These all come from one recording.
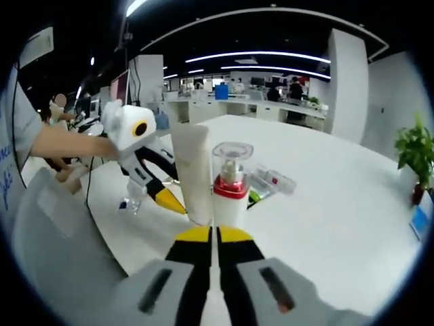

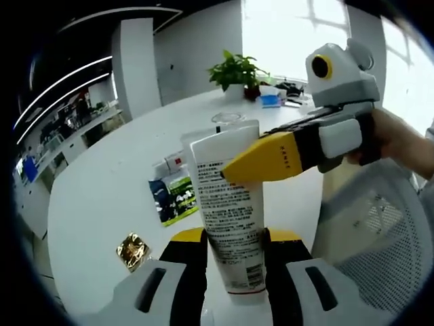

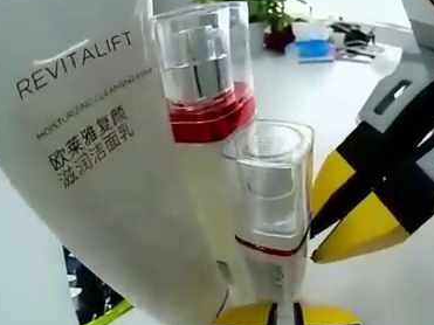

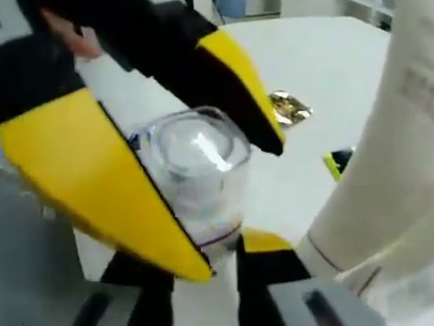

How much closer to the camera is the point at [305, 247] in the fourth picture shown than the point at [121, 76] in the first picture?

36 cm.

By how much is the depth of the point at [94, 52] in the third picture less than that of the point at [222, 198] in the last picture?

2 cm.

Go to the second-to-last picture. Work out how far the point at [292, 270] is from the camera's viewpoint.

9 cm.

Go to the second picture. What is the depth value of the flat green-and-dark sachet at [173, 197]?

28 cm.

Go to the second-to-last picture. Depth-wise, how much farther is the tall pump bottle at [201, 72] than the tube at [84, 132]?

3 cm.

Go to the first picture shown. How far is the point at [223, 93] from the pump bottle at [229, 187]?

301 cm.

